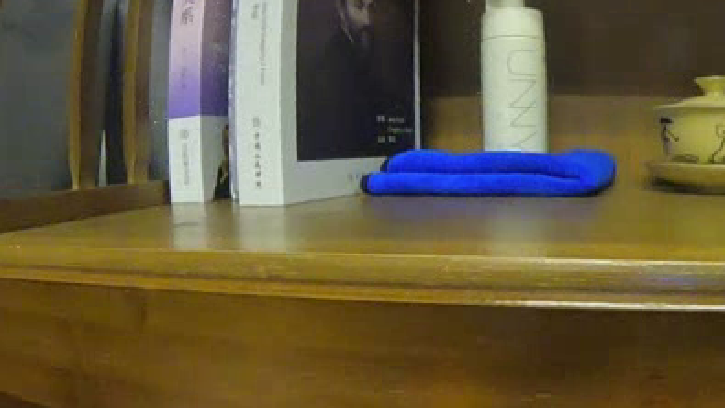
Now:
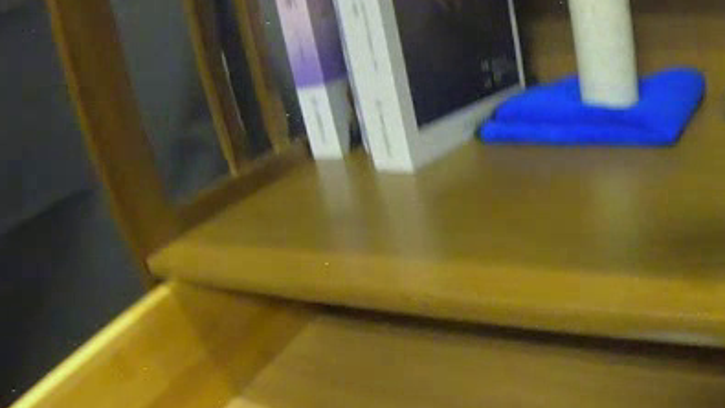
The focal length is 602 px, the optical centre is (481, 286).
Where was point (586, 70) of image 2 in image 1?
[492, 120]
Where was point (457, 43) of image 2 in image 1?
[355, 83]
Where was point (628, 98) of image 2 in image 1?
[537, 148]
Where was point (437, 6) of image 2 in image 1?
[342, 34]
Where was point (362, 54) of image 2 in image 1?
[251, 64]
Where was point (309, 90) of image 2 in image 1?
[182, 120]
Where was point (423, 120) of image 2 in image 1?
[304, 153]
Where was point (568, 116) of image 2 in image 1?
[468, 164]
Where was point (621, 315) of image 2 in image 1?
[590, 282]
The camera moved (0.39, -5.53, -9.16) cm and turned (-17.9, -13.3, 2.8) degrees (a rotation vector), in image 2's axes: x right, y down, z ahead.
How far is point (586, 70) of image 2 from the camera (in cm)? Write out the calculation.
In image 1: (492, 120)
Lens distortion: too large to triangulate
Depth by eye ~ 41.4 cm
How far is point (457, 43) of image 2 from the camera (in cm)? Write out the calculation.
In image 1: (355, 83)
Lens distortion: too large to triangulate
Depth by eye ~ 39.8 cm
